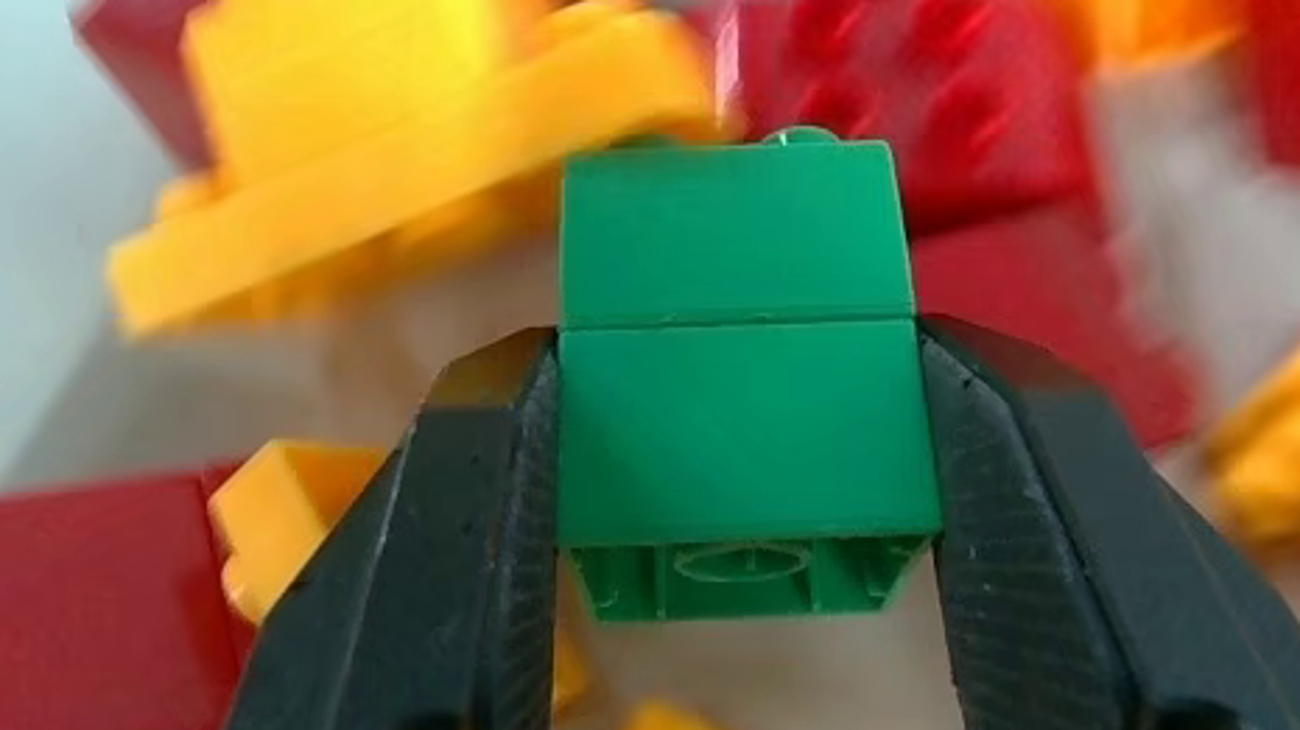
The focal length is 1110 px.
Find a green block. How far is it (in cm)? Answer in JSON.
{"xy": [784, 227], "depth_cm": 9.6}
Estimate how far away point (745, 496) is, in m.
0.09
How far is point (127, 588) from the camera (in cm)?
9.8
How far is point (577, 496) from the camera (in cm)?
8.9
